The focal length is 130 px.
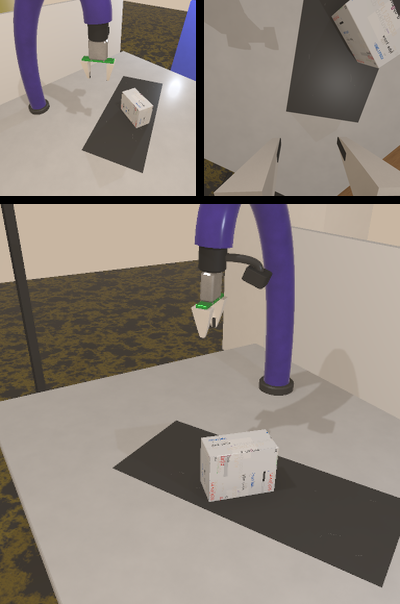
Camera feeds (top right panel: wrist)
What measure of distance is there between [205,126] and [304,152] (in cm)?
31.0

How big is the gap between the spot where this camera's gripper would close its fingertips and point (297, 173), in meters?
0.416

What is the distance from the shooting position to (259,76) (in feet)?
1.124

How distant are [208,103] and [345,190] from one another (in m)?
0.733

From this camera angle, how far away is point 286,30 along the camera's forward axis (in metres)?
0.305

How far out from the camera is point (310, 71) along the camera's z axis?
33.9 cm

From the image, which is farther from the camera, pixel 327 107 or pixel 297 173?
pixel 297 173

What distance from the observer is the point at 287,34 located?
308 millimetres

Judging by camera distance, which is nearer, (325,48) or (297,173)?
(325,48)

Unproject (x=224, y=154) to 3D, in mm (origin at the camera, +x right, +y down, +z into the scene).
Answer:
(-249, 182, 432)

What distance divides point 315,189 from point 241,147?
0.317 metres

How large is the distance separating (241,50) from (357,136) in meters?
0.403

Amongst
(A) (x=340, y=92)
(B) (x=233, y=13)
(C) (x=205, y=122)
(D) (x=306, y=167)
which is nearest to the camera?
(B) (x=233, y=13)

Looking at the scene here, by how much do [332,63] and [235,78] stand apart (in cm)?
25.0

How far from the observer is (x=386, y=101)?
37.5 centimetres

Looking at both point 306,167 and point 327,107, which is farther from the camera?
point 306,167

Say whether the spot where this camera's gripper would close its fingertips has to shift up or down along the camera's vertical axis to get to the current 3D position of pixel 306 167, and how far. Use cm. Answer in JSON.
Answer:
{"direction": "down", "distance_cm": 20.0}

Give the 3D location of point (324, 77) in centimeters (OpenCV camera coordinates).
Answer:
(5.8, -5.4, 34.5)

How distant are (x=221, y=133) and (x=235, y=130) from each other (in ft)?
0.144

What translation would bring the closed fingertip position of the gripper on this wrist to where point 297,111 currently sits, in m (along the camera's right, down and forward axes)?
(-0.018, -0.001, 0.259)

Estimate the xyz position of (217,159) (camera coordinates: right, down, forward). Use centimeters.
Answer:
(-27.7, 20.2, 44.0)

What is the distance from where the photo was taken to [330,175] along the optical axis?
0.476m

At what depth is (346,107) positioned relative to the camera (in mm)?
378

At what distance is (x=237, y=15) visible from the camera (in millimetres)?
293

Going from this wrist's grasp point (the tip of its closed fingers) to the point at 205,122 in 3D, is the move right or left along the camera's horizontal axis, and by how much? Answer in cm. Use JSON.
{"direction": "left", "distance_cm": 28.7}

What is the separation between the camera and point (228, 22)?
0.297 m

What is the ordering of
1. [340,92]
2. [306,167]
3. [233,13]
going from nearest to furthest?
1. [233,13]
2. [340,92]
3. [306,167]
